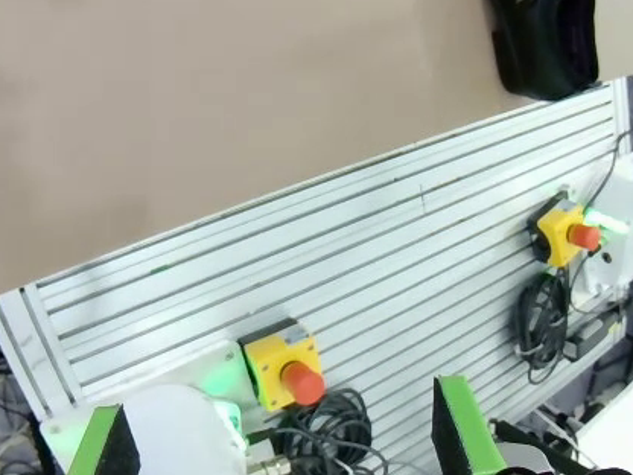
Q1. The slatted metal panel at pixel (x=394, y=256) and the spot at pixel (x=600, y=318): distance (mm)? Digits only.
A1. 542

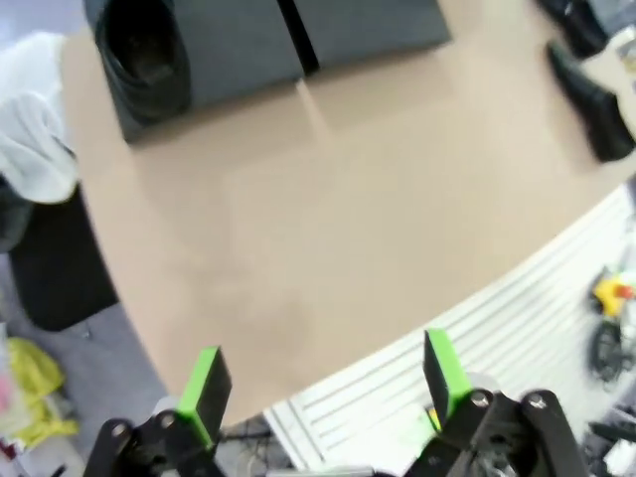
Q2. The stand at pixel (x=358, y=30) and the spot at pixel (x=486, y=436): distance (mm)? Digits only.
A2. 438

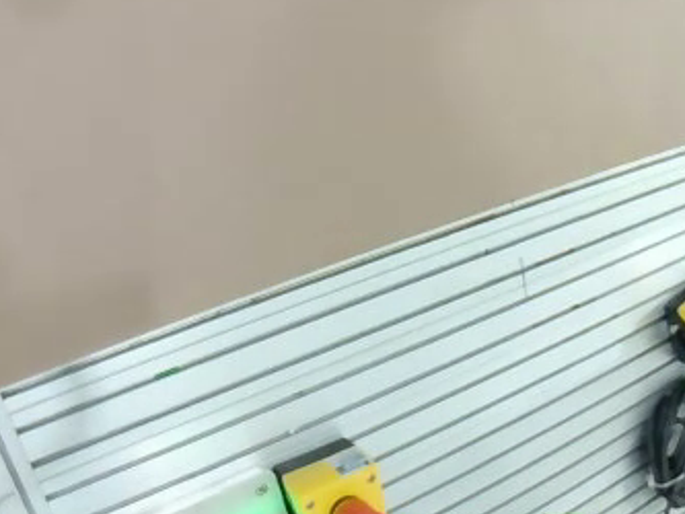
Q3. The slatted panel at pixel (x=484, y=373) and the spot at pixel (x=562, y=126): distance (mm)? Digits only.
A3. 275

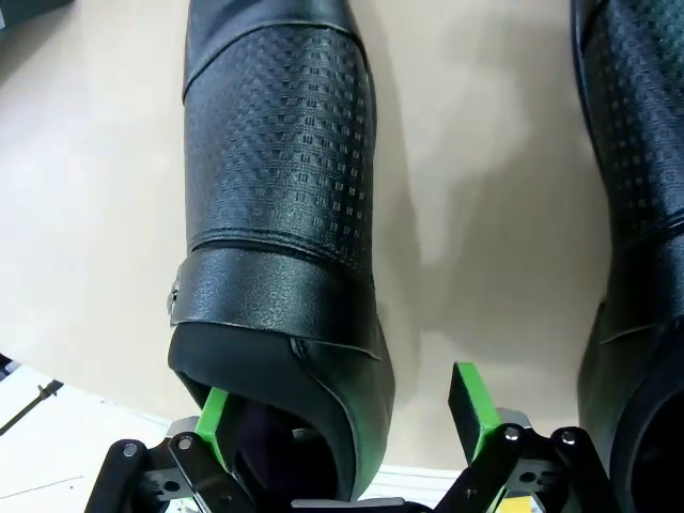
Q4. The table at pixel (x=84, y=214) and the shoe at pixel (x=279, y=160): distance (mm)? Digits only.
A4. 212

